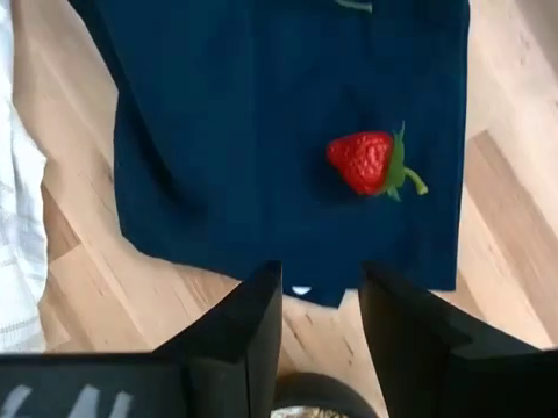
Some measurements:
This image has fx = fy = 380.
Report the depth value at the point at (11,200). 0.225 meters
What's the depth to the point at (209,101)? 0.198 meters
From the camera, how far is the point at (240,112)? 0.204 meters
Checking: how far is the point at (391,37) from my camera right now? 0.208 meters
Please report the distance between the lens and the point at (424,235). 0.218 meters
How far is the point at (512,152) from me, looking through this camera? 0.211 meters
